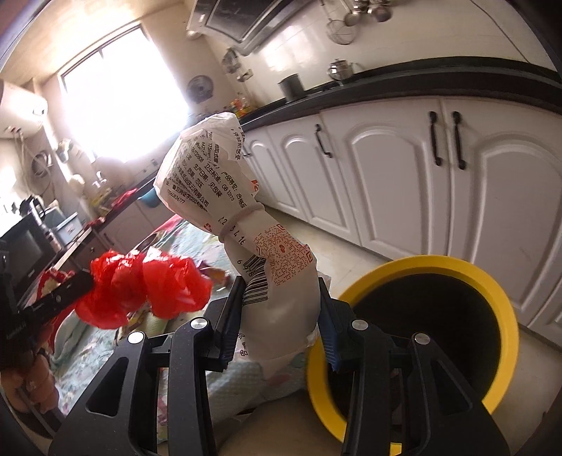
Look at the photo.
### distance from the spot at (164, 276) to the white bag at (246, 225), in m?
About 0.084 meters

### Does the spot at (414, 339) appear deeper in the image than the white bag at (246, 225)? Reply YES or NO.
NO

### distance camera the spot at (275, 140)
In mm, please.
About 940 millimeters

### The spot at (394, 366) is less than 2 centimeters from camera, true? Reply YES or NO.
NO

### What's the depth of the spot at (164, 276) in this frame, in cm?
About 14.2 centimeters

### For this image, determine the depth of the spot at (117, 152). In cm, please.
About 161.8 centimeters

